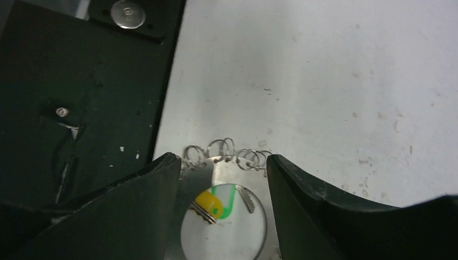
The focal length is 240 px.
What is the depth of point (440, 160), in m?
0.351
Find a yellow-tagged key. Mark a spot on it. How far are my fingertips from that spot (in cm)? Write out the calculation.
Where the fingertips would meet: pixel (222, 158), depth ≈ 14.9 cm
Yellow-tagged key: pixel (207, 200), depth ≈ 22.1 cm
Forward = object depth − fingertip depth = 22.1 − 14.9 = 7.2 cm
Right of the fingertips ≈ -1.5 cm
Down from the fingertips ≈ 4.8 cm
Straight-line distance = √(forward² + right² + down²) = √(7.2² + (-1.5)² + 4.8²) = 8.8 cm
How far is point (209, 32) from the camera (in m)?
0.258
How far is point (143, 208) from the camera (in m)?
0.085
